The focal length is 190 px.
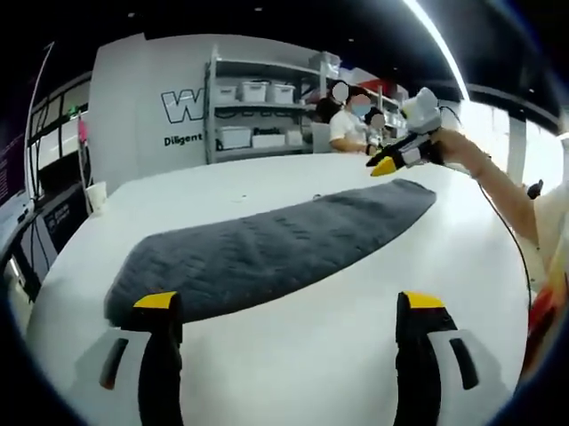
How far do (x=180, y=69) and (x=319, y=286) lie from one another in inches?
113.71

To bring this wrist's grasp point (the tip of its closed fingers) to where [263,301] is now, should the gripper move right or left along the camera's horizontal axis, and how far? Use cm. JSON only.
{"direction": "left", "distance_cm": 2.1}

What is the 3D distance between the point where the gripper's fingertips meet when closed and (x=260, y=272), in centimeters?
7.2

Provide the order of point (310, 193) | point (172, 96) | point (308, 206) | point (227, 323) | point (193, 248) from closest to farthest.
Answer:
point (227, 323) → point (193, 248) → point (308, 206) → point (310, 193) → point (172, 96)

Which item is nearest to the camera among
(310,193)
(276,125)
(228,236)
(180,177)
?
(228,236)

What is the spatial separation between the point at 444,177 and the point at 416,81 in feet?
16.02

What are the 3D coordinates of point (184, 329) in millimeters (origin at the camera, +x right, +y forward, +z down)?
(-92, 124, 103)

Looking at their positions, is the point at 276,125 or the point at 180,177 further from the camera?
the point at 276,125

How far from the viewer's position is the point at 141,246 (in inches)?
8.78

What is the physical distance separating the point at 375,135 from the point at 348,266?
2243 millimetres

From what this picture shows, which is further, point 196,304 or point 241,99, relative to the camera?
point 241,99

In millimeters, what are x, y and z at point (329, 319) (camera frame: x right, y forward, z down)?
(36, 146, 94)

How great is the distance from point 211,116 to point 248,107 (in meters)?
0.76

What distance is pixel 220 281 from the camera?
0.17m

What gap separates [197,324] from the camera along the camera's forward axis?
0.13 m

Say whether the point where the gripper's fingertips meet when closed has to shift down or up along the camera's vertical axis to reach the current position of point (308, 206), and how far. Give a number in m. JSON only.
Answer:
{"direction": "up", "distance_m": 0.064}

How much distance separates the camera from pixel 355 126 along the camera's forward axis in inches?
57.08

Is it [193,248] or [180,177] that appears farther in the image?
[180,177]

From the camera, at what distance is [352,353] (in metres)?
0.11

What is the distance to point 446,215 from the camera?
342 millimetres

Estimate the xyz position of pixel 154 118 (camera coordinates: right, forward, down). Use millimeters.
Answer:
(-1721, 1732, -1214)

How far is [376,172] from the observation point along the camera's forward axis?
0.31 m

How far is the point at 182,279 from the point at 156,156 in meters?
2.51

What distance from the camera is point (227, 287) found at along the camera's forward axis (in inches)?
6.56

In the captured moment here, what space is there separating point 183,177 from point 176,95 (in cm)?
211.8

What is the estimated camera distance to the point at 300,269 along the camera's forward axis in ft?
0.65

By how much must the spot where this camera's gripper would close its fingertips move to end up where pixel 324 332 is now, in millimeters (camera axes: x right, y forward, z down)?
(32, 8, 49)
